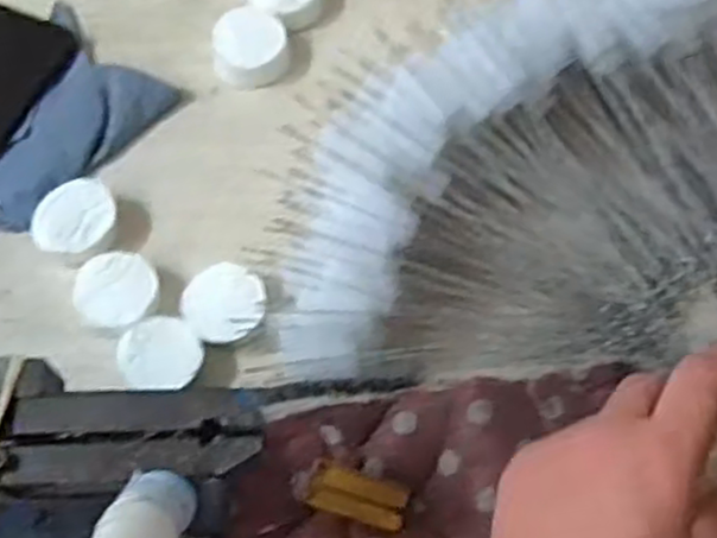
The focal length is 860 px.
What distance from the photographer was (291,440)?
429 mm

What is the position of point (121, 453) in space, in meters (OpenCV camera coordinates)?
(-0.092, 0.072, 0.328)

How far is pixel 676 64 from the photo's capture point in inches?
20.59

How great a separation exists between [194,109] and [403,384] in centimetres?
23.8

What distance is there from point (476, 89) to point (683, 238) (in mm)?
159

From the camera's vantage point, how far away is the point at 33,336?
51.3 cm

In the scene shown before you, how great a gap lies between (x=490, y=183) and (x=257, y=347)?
0.167 metres

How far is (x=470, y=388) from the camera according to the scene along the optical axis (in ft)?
1.405

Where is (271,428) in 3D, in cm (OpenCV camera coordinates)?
(-4.4, 8.1, 42.8)

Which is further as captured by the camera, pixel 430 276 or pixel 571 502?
pixel 430 276

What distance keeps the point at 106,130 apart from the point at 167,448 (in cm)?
29.5

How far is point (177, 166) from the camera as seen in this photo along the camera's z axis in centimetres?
55.4

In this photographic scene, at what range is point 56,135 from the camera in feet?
1.808

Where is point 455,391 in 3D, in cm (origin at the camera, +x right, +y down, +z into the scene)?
(4.8, 6.2, 43.0)

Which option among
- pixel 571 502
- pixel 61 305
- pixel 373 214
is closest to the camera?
pixel 571 502

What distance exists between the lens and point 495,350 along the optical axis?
502 millimetres

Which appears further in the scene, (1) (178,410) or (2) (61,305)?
(2) (61,305)

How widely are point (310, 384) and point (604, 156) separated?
0.733ft

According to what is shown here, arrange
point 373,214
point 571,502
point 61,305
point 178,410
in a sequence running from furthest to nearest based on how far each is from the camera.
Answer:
point 61,305 → point 373,214 → point 178,410 → point 571,502

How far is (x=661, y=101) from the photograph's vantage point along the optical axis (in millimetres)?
525

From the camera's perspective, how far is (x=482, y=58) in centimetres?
49.0

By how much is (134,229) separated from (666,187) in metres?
0.325
